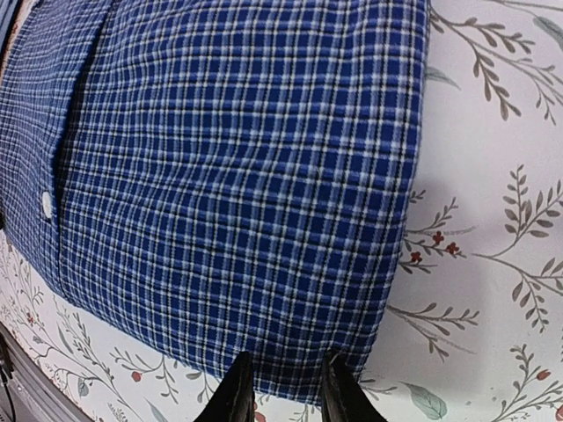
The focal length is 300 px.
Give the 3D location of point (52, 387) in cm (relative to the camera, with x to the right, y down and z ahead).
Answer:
(-24.1, 18.6, 21.0)

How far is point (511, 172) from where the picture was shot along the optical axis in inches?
3.19

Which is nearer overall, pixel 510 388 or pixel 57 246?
pixel 510 388

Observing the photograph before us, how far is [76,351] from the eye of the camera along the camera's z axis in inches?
6.87

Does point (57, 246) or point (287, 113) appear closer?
point (287, 113)

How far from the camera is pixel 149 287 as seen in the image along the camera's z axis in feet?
0.328

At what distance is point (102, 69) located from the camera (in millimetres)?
108

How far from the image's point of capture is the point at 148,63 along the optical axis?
0.320ft

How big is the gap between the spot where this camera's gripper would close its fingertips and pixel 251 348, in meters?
0.013

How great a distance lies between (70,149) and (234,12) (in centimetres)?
9.4

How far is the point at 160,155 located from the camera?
0.103 meters

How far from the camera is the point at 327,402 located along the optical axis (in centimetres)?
8.1

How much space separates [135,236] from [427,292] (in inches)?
4.22

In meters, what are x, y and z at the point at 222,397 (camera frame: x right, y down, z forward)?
(-0.015, 0.048, 0.064)

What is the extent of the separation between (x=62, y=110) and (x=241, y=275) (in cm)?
11.0

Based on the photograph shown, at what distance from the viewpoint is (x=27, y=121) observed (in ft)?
0.449

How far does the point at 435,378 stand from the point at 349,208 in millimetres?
78

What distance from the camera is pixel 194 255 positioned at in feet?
0.316

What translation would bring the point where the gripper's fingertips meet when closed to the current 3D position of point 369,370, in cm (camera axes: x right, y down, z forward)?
(3.2, 1.0, 0.9)

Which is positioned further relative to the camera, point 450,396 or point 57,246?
point 57,246

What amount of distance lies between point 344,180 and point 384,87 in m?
0.029

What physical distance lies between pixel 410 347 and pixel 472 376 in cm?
3.1

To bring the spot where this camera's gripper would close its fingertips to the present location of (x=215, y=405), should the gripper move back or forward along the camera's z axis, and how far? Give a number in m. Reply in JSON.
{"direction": "back", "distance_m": 0.032}

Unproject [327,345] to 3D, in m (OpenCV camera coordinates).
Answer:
(0.014, 0.043, 0.088)

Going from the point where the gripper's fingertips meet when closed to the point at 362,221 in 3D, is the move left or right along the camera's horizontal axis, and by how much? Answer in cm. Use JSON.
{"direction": "right", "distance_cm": 2.1}
